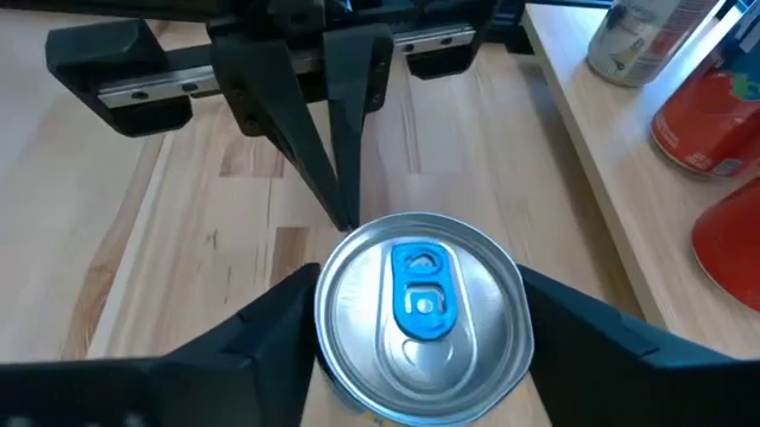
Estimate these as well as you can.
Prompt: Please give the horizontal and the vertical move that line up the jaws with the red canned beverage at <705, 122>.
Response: Right: 17.7 centimetres, then up: 2.8 centimetres

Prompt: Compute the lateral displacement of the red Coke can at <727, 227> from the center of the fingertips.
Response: Right: 16.2 centimetres

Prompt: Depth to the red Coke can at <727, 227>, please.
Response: 19.3 centimetres

